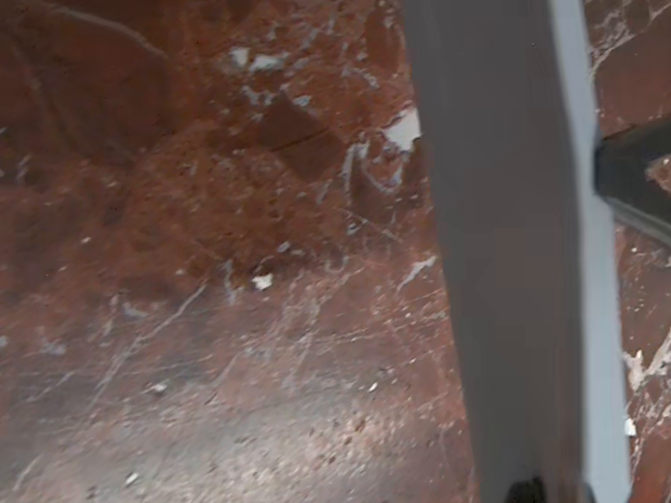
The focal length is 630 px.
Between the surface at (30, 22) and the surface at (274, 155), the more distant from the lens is the surface at (274, 155).
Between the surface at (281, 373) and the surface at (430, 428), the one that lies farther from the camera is the surface at (430, 428).
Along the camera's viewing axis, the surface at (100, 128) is 21.3 centimeters out.
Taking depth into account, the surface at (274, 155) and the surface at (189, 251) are 3.9 centimeters apart.
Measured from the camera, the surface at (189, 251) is 23.1 centimeters away.
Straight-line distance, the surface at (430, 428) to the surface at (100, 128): 17.4 centimeters.
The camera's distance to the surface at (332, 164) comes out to 25.0 centimeters.
